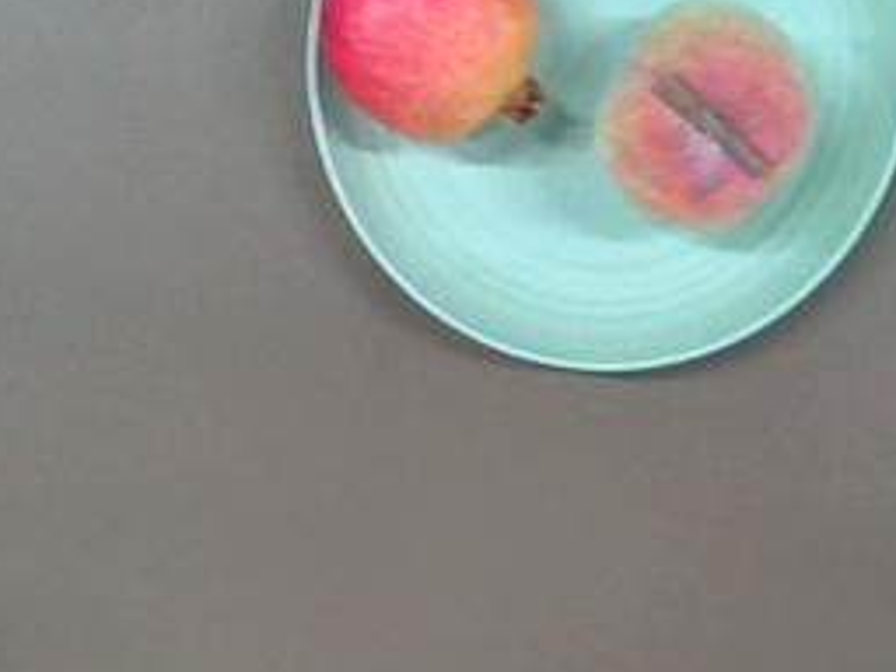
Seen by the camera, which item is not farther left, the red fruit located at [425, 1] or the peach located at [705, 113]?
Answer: the peach
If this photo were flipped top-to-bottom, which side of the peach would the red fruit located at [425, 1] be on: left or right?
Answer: left
